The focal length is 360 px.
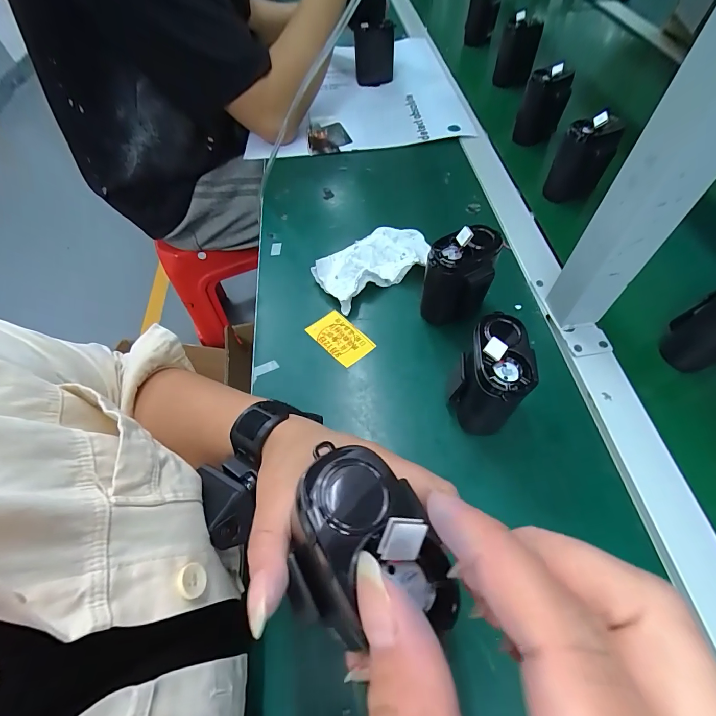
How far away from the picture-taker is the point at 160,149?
2.044ft

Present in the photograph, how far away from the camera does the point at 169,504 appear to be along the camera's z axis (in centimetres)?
18.7

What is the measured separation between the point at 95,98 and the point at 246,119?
0.807 feet

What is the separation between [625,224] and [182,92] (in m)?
0.648

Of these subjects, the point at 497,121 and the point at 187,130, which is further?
the point at 497,121

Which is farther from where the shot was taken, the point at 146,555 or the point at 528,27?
the point at 528,27

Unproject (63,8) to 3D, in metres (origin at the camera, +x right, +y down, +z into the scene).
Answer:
(-0.367, -0.434, 0.453)

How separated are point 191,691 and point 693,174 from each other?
381 mm

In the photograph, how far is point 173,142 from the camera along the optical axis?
0.635m

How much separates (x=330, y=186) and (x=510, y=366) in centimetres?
38.0

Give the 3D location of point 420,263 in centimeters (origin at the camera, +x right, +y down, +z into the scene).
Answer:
(6.7, -10.2, 39.3)

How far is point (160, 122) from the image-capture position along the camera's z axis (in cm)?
62.0

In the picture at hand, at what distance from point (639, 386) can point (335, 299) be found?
1.107 ft

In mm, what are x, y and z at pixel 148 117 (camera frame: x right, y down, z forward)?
(-355, -408, 617)

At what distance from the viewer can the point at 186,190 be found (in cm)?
66.3

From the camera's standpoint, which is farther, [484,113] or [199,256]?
[199,256]

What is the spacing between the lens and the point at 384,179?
51.3cm

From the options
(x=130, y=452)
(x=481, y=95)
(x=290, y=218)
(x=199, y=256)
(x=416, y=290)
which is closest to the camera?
(x=130, y=452)

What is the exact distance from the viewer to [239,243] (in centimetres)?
81.1

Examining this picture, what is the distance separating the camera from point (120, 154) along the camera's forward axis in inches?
25.27

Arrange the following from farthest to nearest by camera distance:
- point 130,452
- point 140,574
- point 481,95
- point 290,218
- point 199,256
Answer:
point 199,256
point 481,95
point 290,218
point 130,452
point 140,574

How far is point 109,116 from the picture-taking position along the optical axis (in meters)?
0.576

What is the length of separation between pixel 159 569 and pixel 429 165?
55.1 centimetres
